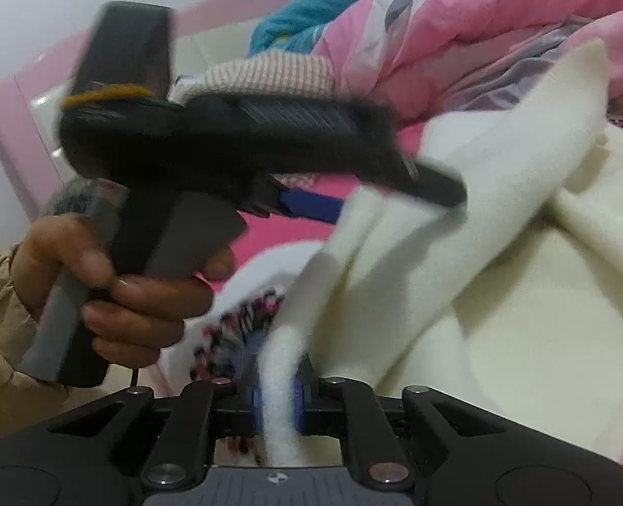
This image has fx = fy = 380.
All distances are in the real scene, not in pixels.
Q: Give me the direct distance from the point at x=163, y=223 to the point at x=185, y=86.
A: 55.9 cm
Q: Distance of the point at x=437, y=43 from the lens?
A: 51.5 cm
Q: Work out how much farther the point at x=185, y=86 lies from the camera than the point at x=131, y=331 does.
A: 45.6 cm
